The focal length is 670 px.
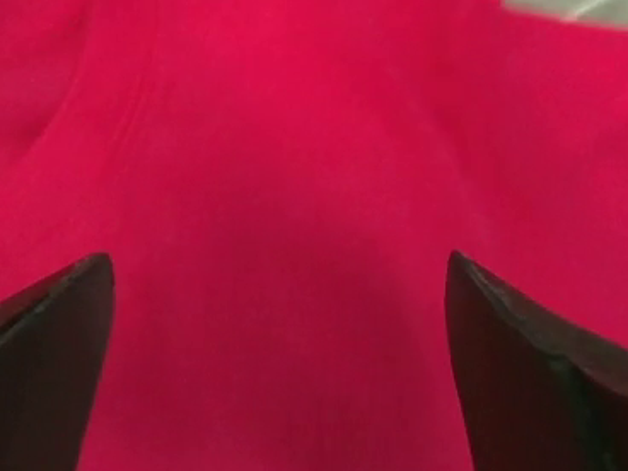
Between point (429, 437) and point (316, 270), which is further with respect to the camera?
point (429, 437)

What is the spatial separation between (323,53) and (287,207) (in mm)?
56

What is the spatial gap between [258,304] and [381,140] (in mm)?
74

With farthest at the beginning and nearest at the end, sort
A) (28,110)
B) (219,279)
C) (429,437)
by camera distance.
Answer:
(429,437) → (219,279) → (28,110)

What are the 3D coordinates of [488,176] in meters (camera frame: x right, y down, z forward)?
(0.069, -0.023, 0.266)

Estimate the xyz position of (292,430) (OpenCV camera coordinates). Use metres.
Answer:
(-0.008, 0.070, 0.245)

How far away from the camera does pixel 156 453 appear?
9.05 inches

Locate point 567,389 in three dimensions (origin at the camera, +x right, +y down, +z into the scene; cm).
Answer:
(3.0, 1.8, 8.2)

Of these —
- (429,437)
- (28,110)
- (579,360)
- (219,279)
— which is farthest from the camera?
(429,437)

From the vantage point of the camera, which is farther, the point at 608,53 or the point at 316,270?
the point at 608,53

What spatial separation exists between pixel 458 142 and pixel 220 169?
94 mm

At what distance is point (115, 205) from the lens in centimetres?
21.7

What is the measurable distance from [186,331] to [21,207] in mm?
67

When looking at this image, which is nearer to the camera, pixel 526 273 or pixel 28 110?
pixel 28 110

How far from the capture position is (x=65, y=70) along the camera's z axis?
0.202 m

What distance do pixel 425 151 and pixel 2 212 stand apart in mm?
149

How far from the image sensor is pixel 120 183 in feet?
0.709

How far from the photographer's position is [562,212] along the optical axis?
28.3 cm

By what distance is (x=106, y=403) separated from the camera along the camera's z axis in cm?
22.3

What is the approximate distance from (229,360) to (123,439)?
0.140ft

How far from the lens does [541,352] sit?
92 mm

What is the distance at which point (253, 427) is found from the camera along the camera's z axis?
240 mm

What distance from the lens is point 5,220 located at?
0.671 ft
